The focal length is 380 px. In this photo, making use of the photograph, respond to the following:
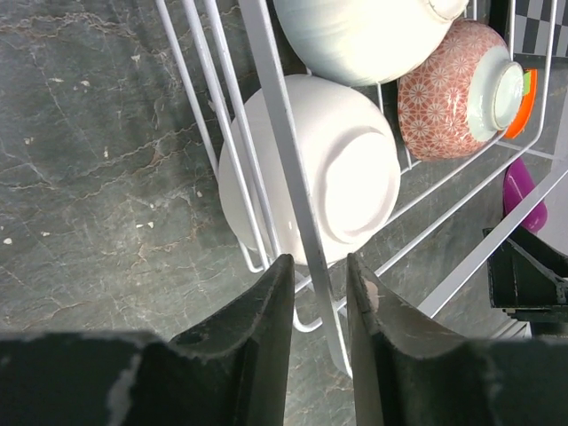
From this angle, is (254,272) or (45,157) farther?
(254,272)

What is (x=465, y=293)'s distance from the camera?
19.39 inches

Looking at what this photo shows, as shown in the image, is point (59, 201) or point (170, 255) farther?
point (170, 255)

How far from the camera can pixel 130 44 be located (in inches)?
7.44

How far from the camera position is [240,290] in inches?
10.38

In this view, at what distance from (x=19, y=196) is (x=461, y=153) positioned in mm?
278

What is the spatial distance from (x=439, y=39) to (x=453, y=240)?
289mm

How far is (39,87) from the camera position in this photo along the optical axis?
17.3cm

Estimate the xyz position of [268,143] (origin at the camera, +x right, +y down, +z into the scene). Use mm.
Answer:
(-7, -32, 177)

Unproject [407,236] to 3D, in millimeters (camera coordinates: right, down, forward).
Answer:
(124, 24, 372)

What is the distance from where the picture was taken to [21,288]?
0.616 ft

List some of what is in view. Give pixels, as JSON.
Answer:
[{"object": "rim wire", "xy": [284, 115]}]

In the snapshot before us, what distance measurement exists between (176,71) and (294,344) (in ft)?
0.711

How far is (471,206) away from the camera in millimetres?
446

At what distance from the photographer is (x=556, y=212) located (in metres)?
0.624

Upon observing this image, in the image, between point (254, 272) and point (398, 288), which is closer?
point (254, 272)

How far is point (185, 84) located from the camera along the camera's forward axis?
205 millimetres
